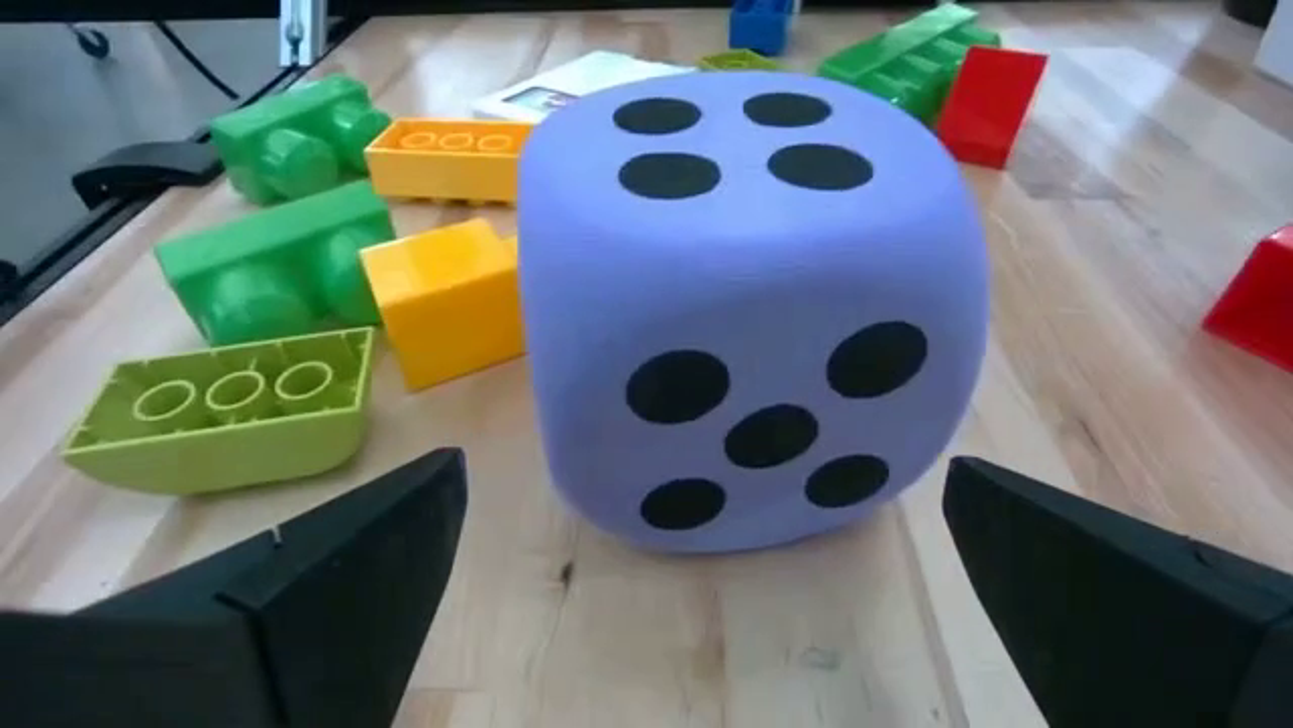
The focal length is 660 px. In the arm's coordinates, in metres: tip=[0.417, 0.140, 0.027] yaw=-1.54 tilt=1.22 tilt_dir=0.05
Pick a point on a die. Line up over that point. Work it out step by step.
Die: at (752, 314)
Spot straight below the gripper: (712, 479)
Offset right in the picture: about 0.006 m
Offset up in the picture: about 0.005 m
Picture right, in the arm's axes = (cos(yaw), sin(yaw)) = (cos(-1.54), sin(-1.54)) = (0.031, -1.000)
Picture up, in the arm's axes = (-sin(yaw), cos(yaw)) = (1.000, 0.031)
Move = offset right * picture right + offset up * picture up = 0.006 * (0.031, -1.000) + 0.005 * (1.000, 0.031) = (0.005, -0.006) m
New position = tip + move = (0.417, 0.140) + (0.005, -0.006) = (0.422, 0.134) m
Distance to move = sqrt(0.005^2 + (-0.006)^2) = 0.008 m
Already lined up (within 0.02 m)? 0.008 < 0.02, so yes
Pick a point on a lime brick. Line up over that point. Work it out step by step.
Lime brick: at (223, 421)
Spot straight below the gripper: (712, 479)
Offset right in the picture: about -0.113 m
Offset up in the picture: about 0.038 m
Picture right, in the arm's axes = (cos(yaw), sin(yaw)) = (cos(-1.54), sin(-1.54)) = (0.031, -1.000)
Picture up, in the arm's axes = (-sin(yaw), cos(yaw)) = (1.000, 0.031)
Move = offset right * picture right + offset up * picture up = -0.113 * (0.031, -1.000) + 0.038 * (1.000, 0.031) = (0.034, 0.114) m
New position = tip + move = (0.417, 0.140) + (0.034, 0.114) = (0.451, 0.254) m
Distance to move = sqrt(0.034^2 + 0.114^2) = 0.119 m
Already lined up (within 0.02 m)? 0.119 >= 0.02, so no
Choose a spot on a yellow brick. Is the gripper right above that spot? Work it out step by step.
Yellow brick: at (449, 300)
Spot straight below the gripper: (712, 479)
Offset right in the picture: about -0.063 m
Offset up in the picture: about 0.070 m
Picture right, in the arm's axes = (cos(yaw), sin(yaw)) = (cos(-1.54), sin(-1.54)) = (0.031, -1.000)
Picture up, in the arm's axes = (-sin(yaw), cos(yaw)) = (1.000, 0.031)
Move = offset right * picture right + offset up * picture up = -0.063 * (0.031, -1.000) + 0.070 * (1.000, 0.031) = (0.068, 0.065) m
New position = tip + move = (0.417, 0.140) + (0.068, 0.065) = (0.485, 0.205) m
Distance to move = sqrt(0.068^2 + 0.065^2) = 0.094 m
Lined up (within 0.02 m)? 0.094 >= 0.02, so no
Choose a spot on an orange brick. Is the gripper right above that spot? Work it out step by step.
Orange brick: at (449, 148)
Spot straight below the gripper: (712, 479)
Offset right in the picture: about -0.089 m
Offset up in the picture: about 0.179 m
Picture right, in the arm's axes = (cos(yaw), sin(yaw)) = (cos(-1.54), sin(-1.54)) = (0.031, -1.000)
Picture up, in the arm's axes = (-sin(yaw), cos(yaw)) = (1.000, 0.031)
Move = offset right * picture right + offset up * picture up = -0.089 * (0.031, -1.000) + 0.179 * (1.000, 0.031) = (0.176, 0.095) m
New position = tip + move = (0.417, 0.140) + (0.176, 0.095) = (0.593, 0.235) m
Distance to move = sqrt(0.176^2 + 0.095^2) = 0.200 m
Lined up (within 0.02 m)? 0.200 >= 0.02, so no
